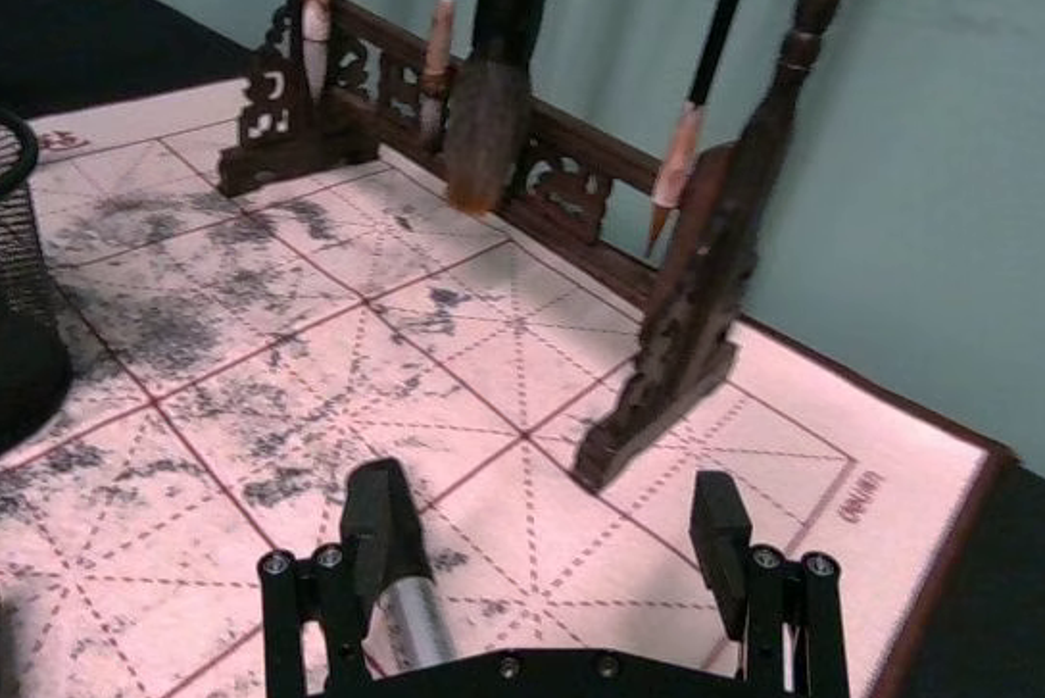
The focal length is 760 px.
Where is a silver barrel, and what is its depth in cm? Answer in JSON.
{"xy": [417, 620], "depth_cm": 21.6}
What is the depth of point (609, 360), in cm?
35.0
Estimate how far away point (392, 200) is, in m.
0.438
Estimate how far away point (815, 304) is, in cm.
37.9
